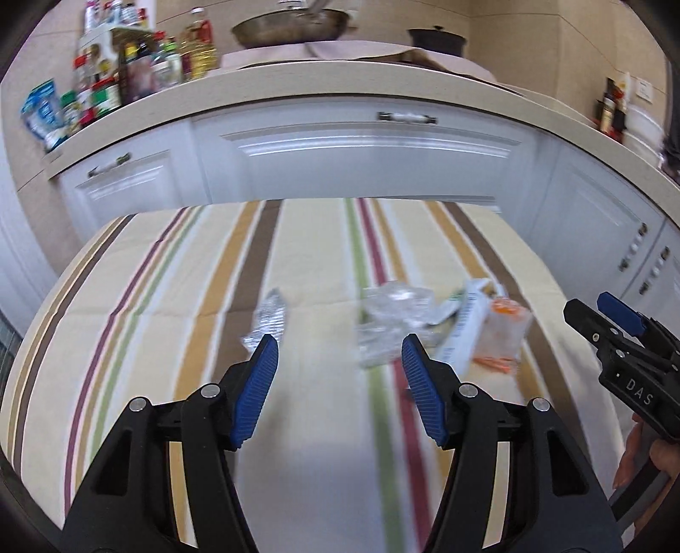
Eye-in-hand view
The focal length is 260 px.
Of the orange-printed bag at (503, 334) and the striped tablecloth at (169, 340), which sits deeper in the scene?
the striped tablecloth
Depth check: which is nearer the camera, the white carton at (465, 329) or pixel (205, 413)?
pixel (205, 413)
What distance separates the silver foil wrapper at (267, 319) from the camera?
approximately 21.3 cm
